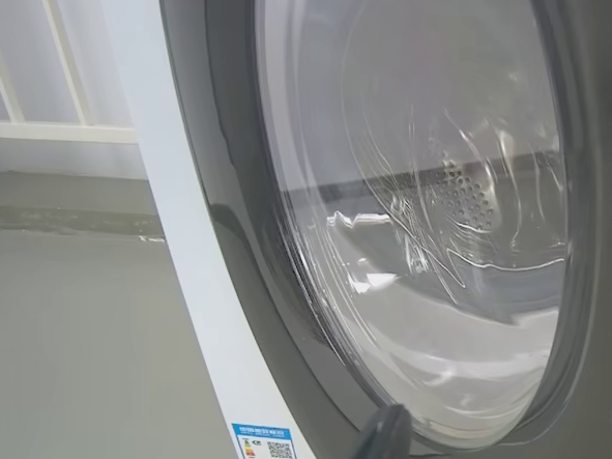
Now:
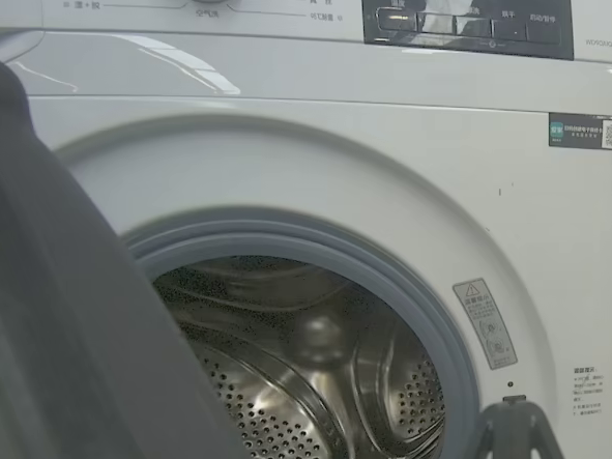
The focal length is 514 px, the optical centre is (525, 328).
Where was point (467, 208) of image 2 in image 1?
out of view
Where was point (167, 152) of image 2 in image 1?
out of view
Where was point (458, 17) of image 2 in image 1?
out of view
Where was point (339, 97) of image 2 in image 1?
out of view
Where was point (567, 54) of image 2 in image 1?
out of view
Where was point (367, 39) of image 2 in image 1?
out of view
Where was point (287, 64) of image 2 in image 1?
out of view
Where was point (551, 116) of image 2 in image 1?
out of view
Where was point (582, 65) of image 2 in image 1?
out of view
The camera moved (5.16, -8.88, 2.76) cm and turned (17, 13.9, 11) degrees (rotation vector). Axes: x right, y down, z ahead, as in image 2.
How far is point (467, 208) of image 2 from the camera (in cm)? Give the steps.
Match in image 1: out of view, so can't triangulate
Estimated depth ≈ 37.1 cm
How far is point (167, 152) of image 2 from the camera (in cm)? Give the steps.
Match in image 1: out of view, so can't triangulate
Estimated depth ≈ 30.8 cm
